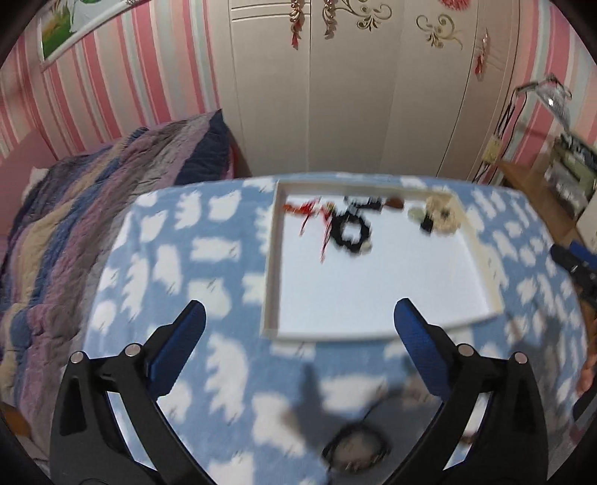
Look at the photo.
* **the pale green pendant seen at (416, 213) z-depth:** 35.1 centimetres
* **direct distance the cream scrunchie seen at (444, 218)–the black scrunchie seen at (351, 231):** 17.2 centimetres
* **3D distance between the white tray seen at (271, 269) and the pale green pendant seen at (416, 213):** 25.4 centimetres
